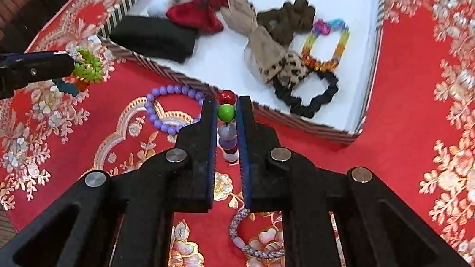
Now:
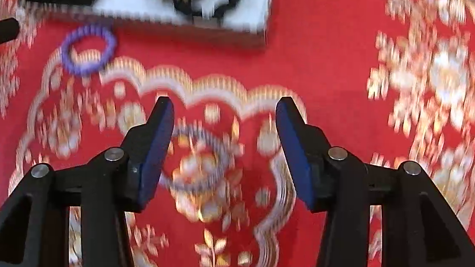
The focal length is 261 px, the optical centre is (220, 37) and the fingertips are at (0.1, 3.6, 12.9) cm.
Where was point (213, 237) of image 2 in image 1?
out of view
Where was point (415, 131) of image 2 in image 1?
[446, 222]
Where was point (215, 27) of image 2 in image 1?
[313, 121]
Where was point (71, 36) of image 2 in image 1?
[159, 90]
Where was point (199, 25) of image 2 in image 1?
[298, 115]
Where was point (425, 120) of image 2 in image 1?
[456, 214]
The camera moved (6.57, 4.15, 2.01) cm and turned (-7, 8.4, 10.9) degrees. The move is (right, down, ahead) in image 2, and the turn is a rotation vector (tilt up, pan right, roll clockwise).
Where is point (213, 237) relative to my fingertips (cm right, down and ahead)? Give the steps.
Match in image 1: out of view, so can't triangulate
Depth ≈ 15.0 cm
Right of the camera ≈ -0.5 cm
Down from the camera ≈ 14.6 cm
Offset = (right, down, depth) − fingertips = (-0.5, 14.6, 15.0) − (0.1, 3.6, 12.9) = (-0.6, 11.0, 2.1) cm
Would closing now pinch that exact spot? no
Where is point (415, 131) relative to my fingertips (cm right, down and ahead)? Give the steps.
Match in image 1: (446, 222)
Lens distortion: too large to triangulate
Depth ≈ 15.3 cm
Right of the camera ≈ 15.4 cm
Down from the camera ≈ 7.4 cm
Offset = (right, down, depth) − fingertips = (15.4, 7.4, 15.3) − (0.1, 3.6, 12.9) = (15.3, 3.8, 2.4) cm
Would closing now pinch that exact spot? no
